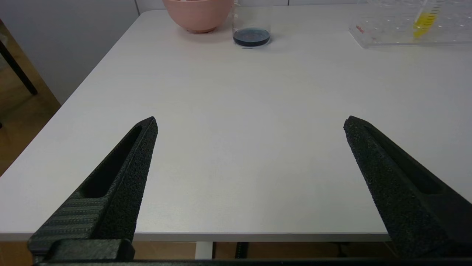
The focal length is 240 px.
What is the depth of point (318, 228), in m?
0.208
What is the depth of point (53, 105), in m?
1.610
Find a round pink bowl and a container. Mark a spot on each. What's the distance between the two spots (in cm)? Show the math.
Round pink bowl: at (199, 15), depth ≈ 46.3 cm
Container: at (251, 11), depth ≈ 42.9 cm
Difference across the image ≈ 10.0 cm
Depth difference = 46.3 − 42.9 = 3.4 cm
Total distance = √(difference across the image² + depth difference²) = √(10.0² + 3.4²) = 10.6 cm
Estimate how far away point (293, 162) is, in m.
0.261
